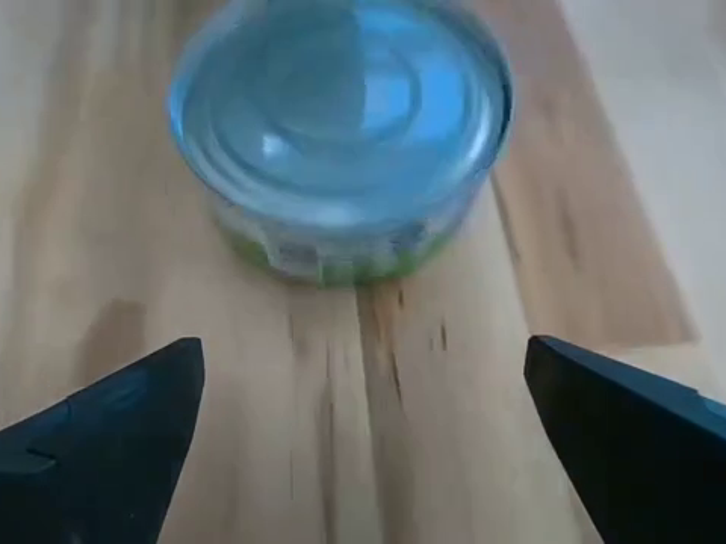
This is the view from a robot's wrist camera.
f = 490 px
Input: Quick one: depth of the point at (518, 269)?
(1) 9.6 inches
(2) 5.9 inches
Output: 2
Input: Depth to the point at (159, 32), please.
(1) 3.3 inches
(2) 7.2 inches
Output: 2
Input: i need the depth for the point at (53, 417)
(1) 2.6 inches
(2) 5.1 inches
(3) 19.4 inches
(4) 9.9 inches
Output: 1
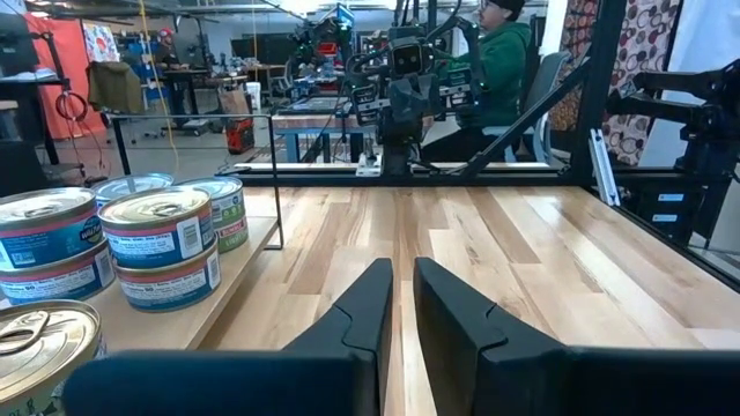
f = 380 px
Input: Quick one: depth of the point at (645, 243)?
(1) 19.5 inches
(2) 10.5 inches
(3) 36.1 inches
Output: 1
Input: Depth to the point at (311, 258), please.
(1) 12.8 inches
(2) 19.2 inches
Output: 2
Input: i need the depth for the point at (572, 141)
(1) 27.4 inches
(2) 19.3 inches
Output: 1
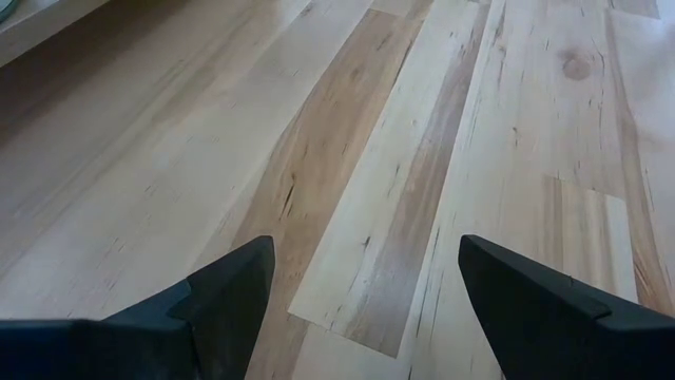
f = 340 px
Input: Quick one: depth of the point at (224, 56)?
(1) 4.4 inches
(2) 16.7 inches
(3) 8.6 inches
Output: 3
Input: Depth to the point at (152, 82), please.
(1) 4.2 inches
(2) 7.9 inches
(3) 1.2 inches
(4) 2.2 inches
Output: 2
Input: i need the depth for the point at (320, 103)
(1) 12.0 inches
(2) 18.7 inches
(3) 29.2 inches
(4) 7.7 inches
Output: 4
